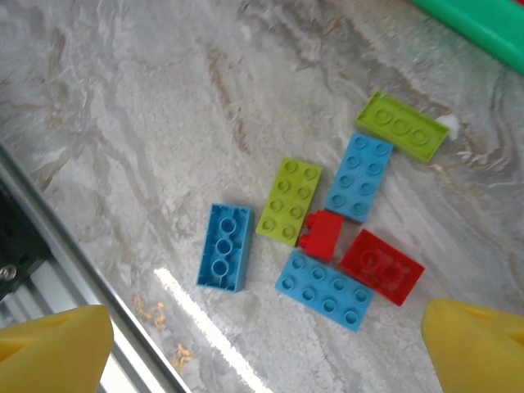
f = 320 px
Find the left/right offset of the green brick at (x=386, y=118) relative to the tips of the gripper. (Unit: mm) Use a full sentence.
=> The side offset from the fingertips to the green brick at (x=386, y=118) works out to 99 millimeters right.
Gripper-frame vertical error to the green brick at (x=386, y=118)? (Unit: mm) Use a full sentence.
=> The up/down move of the end effector in its own frame that lines it up with the green brick at (x=386, y=118) is 20 millimeters up.
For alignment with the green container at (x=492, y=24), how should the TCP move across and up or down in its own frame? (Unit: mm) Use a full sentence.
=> In the tool frame, pointing the fingers straight at the green container at (x=492, y=24) calls for a shift of 163 millimeters right and 87 millimeters up.
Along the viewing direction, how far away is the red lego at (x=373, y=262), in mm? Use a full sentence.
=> Along the camera's viewing axis, the red lego at (x=373, y=262) is 222 millimeters out.
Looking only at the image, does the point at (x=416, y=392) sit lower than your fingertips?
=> Yes.
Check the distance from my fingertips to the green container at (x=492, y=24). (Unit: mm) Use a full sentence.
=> The gap between the jaw tips and the green container at (x=492, y=24) is about 263 millimeters.
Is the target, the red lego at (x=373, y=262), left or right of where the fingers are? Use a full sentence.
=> To line up with the red lego at (x=373, y=262), the gripper must shift right.
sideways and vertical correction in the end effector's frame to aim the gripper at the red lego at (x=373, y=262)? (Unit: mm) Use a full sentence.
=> To center the red lego at (x=373, y=262) on the tool axis, the gripper moves 76 millimeters right and 64 millimeters down.
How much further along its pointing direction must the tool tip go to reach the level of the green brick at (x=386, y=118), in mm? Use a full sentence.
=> Only counting the approach direction, the green brick at (x=386, y=118) is forward of the fingertip plane by 188 millimeters.
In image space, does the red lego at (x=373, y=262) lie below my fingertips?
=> No.
